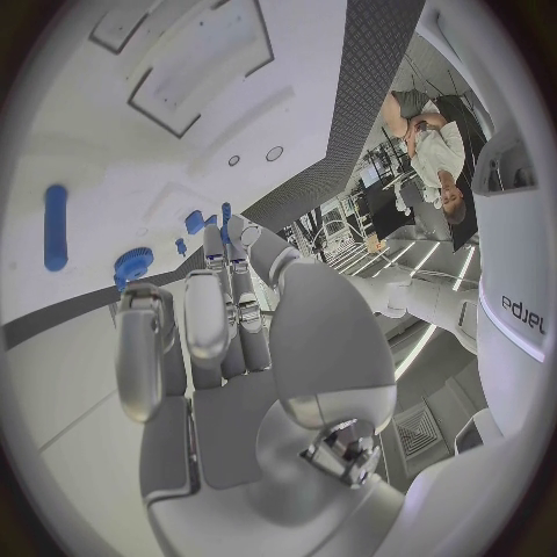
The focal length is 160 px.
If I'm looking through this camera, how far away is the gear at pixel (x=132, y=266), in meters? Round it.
roughly 0.17 meters
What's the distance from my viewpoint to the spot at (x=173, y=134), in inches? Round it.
roughly 3 inches
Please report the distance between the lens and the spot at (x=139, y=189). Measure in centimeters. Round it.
roughly 10 centimeters
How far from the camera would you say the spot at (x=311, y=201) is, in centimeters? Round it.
roughly 48 centimeters
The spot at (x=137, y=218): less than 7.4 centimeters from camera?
no
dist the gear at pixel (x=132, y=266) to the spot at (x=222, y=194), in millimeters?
roughly 155 millimeters
